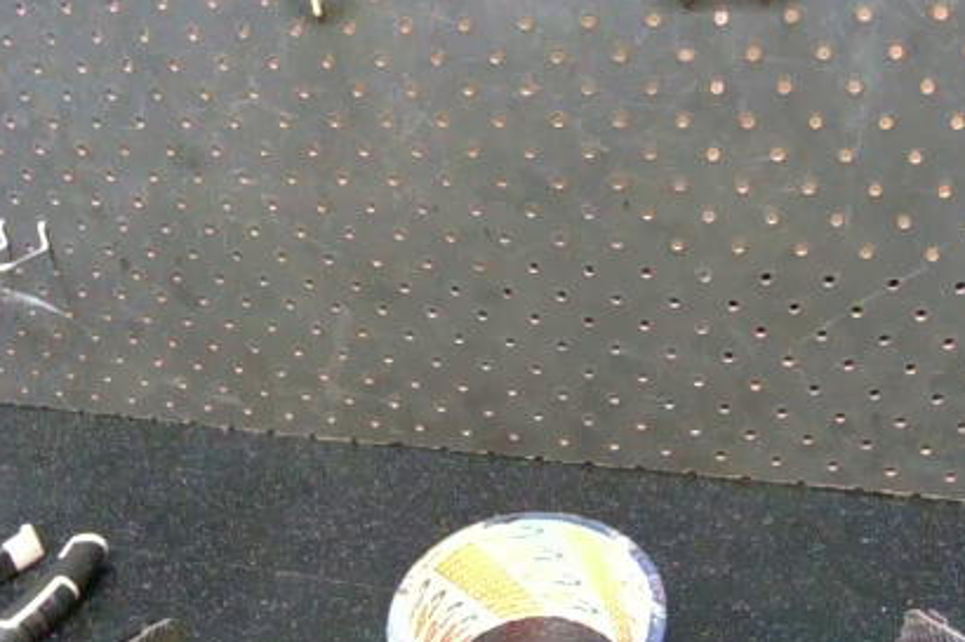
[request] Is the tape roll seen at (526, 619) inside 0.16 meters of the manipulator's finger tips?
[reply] nope
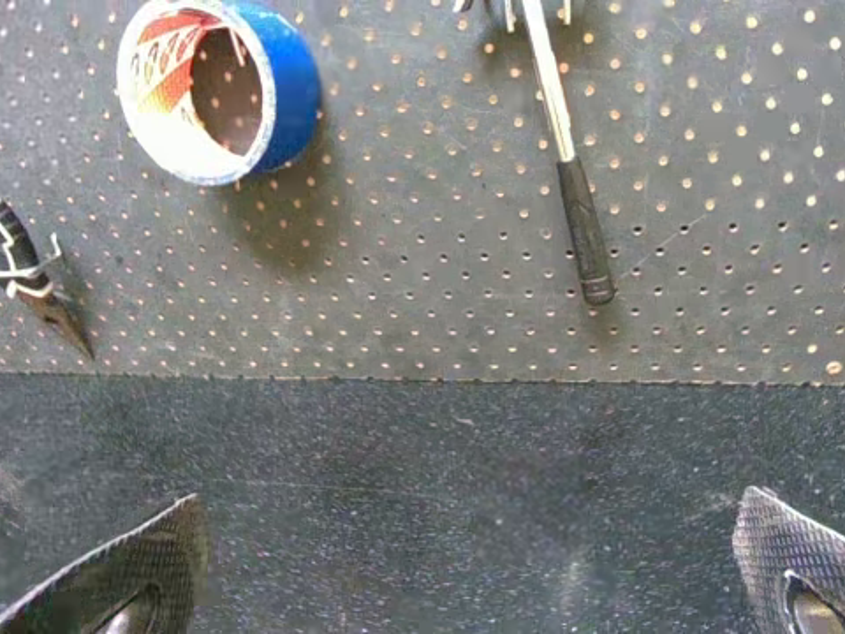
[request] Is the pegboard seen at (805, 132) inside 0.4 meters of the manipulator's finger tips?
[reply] yep
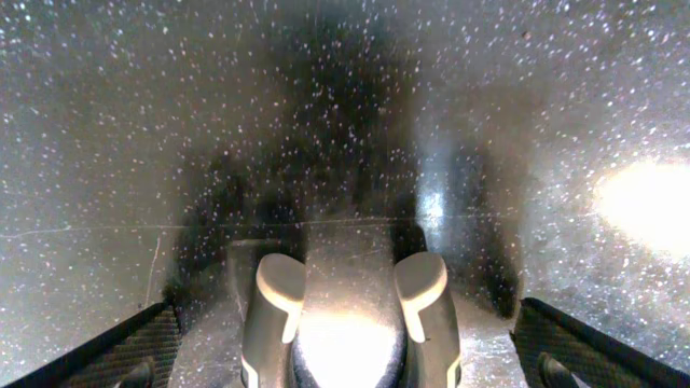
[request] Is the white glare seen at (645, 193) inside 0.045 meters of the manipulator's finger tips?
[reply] nope
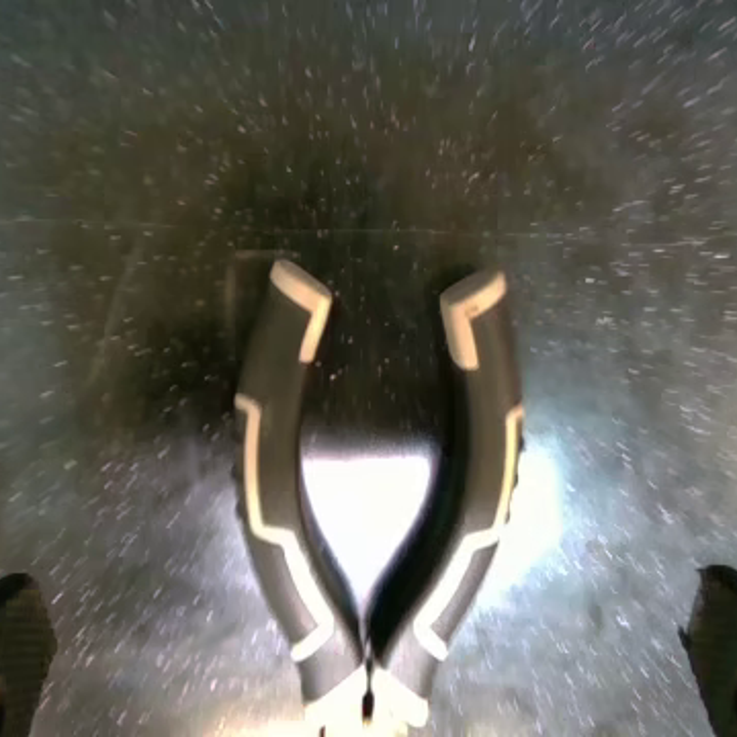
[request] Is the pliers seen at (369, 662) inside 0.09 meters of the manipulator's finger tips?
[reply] yep
